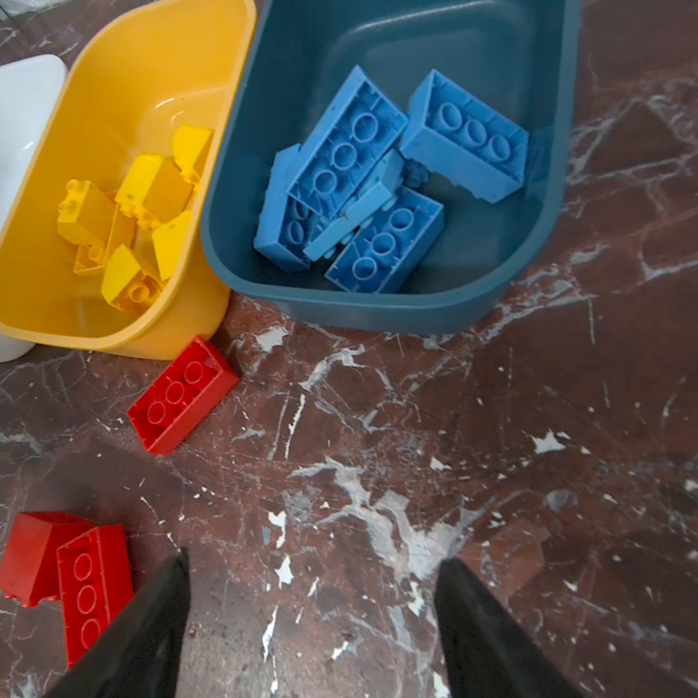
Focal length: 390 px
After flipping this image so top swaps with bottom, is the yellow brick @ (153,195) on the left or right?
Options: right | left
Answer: left
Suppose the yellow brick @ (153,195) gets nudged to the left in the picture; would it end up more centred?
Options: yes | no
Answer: no
